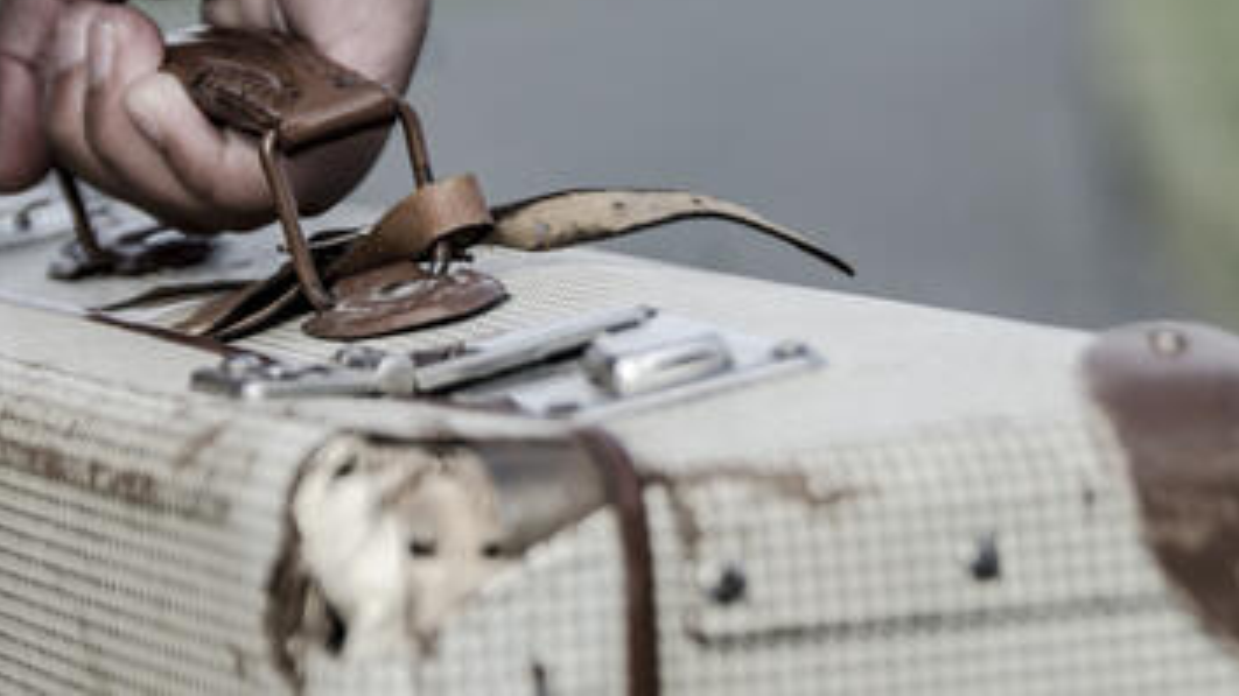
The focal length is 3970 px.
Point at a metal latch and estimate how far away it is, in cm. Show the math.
Position in the image: (533, 368)
Edge pixels: (190, 382), (813, 354)
Size in the image = √((813 - 190)² + (382 - 354)²) = 624 px
Actual size ≈ 9.2 cm
Distance from the camera = focal length × actual size / size in the image = 3970 × 9.2 / 624 = 58.5 cm
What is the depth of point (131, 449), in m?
0.583
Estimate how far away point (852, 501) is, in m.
0.553
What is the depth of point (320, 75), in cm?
65.9
